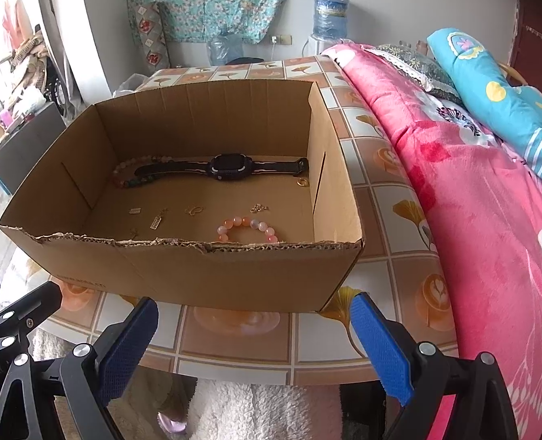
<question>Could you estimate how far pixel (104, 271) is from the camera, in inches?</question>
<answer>6.2 inches or so.</answer>
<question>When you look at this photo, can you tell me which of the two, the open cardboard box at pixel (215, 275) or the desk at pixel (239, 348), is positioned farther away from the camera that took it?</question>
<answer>the desk</answer>
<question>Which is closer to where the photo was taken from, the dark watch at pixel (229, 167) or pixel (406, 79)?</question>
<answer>The dark watch at pixel (229, 167) is nearer.</answer>
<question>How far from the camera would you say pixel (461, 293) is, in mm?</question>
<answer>Its depth is about 197 millimeters.</answer>
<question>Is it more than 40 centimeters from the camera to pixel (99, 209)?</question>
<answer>Nope</answer>
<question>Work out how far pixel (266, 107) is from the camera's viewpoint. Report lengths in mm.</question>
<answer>It's about 278 millimeters away.</answer>
